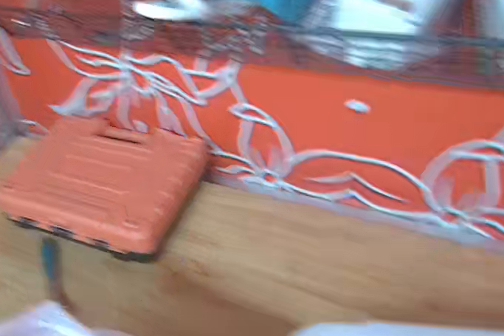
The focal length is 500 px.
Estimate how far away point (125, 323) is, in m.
0.575
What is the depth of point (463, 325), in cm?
49.7
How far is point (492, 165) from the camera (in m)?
0.535
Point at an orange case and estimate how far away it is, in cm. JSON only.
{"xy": [100, 184], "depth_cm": 66.3}
